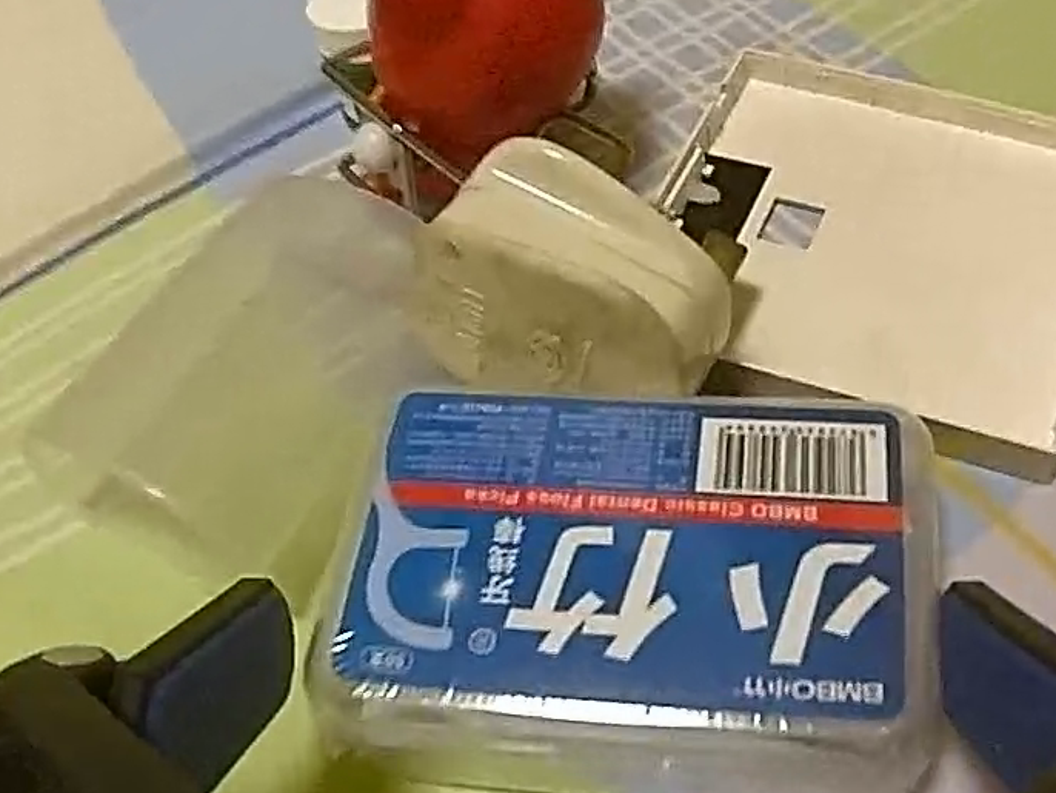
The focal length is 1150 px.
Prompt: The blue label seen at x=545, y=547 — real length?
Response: roughly 7.5 cm

